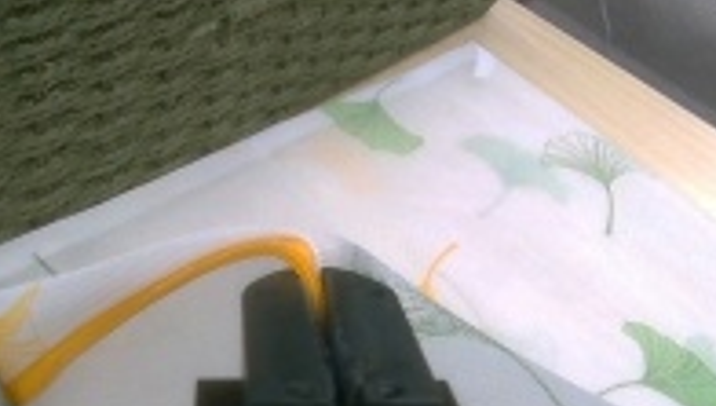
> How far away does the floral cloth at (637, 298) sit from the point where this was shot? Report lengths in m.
Close to 0.35 metres.
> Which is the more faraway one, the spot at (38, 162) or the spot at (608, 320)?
It's the spot at (608, 320).
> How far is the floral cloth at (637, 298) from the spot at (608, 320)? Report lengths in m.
Around 0.02 metres.
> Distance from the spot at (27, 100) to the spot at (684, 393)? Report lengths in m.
The distance is about 0.26 metres.
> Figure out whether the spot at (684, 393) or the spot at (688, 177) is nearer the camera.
Should be the spot at (684, 393).
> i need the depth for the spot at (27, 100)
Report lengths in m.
About 0.24 metres from the camera.
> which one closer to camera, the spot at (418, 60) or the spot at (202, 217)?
Looks like the spot at (202, 217).
